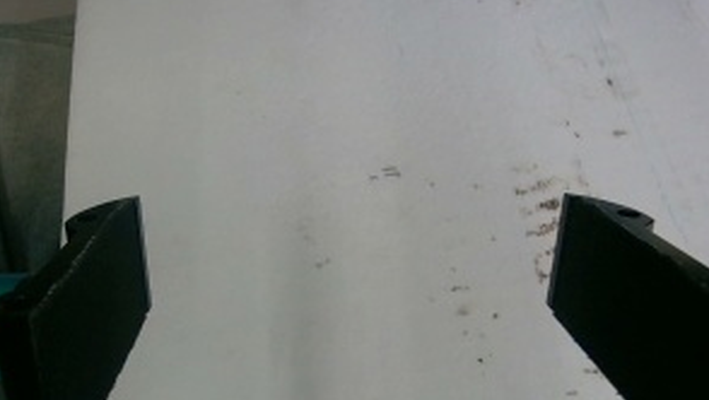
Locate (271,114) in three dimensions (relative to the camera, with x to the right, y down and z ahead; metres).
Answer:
(-0.045, -0.045, 0.275)

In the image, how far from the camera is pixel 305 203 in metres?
0.260

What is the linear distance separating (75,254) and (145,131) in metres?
0.206

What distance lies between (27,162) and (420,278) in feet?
1.017

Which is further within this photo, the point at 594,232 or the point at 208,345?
the point at 208,345

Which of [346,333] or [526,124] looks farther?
[526,124]

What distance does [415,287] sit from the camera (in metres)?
0.252

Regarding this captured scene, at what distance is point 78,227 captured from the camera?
8.2 centimetres

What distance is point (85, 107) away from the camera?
26.2 cm

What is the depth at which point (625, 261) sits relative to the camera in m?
0.086

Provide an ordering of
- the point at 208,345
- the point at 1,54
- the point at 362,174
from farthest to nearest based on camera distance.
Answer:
the point at 1,54
the point at 362,174
the point at 208,345

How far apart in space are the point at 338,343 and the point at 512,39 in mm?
198

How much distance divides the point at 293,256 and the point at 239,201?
38 mm

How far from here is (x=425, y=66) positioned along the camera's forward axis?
29.7 centimetres

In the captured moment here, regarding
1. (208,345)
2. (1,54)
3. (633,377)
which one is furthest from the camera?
(1,54)

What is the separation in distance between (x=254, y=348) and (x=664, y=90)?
26.2 centimetres

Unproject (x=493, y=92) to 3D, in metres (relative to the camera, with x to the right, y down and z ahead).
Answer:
(0.075, -0.059, 0.296)

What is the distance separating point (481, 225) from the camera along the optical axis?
267 mm

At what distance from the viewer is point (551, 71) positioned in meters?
0.306

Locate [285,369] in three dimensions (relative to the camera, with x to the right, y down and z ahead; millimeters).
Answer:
(-31, 75, 231)

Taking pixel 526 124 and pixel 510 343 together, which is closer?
pixel 510 343

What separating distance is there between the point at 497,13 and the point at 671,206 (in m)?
0.140

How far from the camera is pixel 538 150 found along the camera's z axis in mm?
287
